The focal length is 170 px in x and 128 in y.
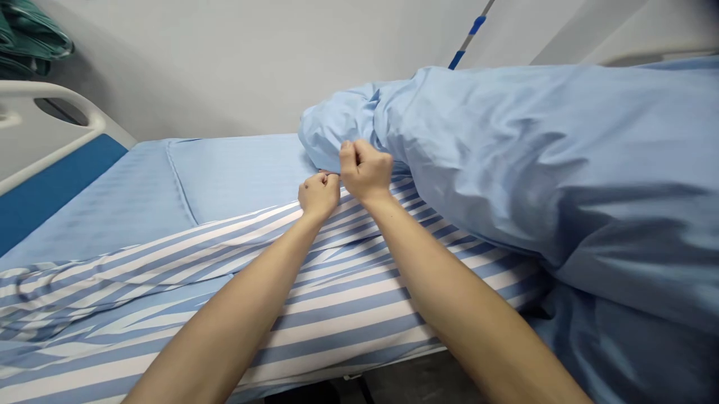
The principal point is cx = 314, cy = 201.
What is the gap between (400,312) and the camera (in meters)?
0.199

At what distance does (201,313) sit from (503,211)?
0.324 metres

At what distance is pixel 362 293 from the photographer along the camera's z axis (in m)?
0.216

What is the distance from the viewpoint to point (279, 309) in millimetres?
174

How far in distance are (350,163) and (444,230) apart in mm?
240

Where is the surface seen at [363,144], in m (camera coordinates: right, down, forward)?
(0.061, -0.094, 0.216)

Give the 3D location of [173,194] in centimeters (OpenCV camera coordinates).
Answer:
(-38.1, -2.6, 47.0)

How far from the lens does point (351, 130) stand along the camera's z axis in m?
0.368

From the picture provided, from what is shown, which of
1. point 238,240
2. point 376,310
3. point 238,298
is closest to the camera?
point 238,298

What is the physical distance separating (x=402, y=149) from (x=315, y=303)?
12.61 inches

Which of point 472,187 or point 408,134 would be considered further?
point 408,134

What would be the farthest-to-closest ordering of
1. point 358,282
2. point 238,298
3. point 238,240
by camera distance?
point 238,240 > point 358,282 > point 238,298

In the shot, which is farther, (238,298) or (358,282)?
(358,282)

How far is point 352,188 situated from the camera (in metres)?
0.225

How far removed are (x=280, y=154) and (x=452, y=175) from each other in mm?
526

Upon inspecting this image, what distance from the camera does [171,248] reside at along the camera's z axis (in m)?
0.282

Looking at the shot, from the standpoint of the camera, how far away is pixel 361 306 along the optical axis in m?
0.205

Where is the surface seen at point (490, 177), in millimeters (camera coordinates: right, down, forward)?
(190, -34, 189)

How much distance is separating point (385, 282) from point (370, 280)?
0.019 meters

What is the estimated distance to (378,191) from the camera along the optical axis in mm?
222

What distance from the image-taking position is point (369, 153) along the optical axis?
20.7 cm

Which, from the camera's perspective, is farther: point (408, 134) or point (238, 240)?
point (238, 240)

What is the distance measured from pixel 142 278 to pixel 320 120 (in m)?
0.527
